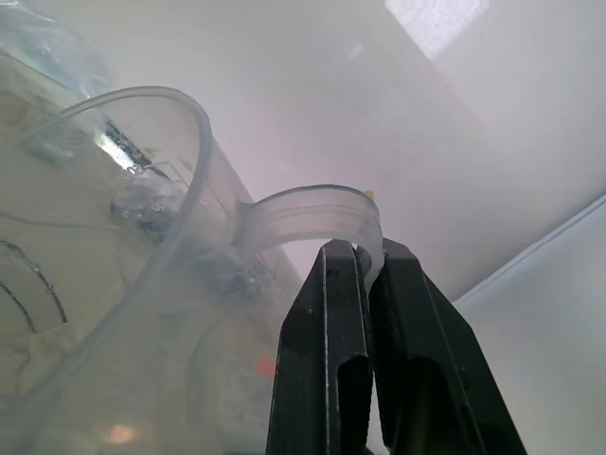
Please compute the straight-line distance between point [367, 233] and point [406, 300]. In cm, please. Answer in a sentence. The distance from point [367, 233] to point [406, 300] is 1.8 cm.
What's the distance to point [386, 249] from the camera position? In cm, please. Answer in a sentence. Point [386, 249] has a depth from the camera of 8.3 cm.
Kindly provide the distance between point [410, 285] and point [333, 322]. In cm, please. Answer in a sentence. As the crow flies, point [410, 285] to point [333, 322] is 1.8 cm.
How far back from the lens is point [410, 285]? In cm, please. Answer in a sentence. Point [410, 285] sits 7.4 cm from the camera.
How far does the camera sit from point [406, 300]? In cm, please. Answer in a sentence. Point [406, 300] has a depth from the camera of 7.1 cm.
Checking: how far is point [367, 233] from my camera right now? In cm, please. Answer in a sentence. The z-distance from the camera to point [367, 233] is 8.3 cm.
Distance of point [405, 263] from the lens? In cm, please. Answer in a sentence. The z-distance from the camera to point [405, 263] is 7.9 cm.
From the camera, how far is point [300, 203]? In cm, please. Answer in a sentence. Seen from the camera, point [300, 203] lies at a depth of 8.7 cm.
